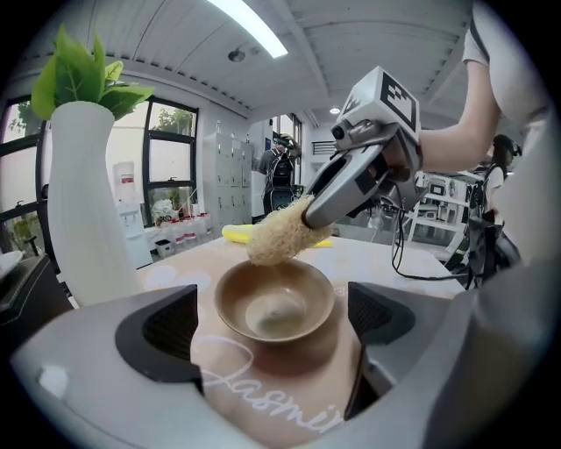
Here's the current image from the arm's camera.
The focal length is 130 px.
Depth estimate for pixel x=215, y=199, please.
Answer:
approximately 85 inches
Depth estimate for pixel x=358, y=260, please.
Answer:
approximately 10 inches
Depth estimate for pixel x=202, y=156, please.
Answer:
approximately 86 inches
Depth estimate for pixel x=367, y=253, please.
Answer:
approximately 12 inches
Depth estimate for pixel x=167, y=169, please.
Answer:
approximately 75 inches
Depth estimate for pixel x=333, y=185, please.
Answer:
approximately 5 inches
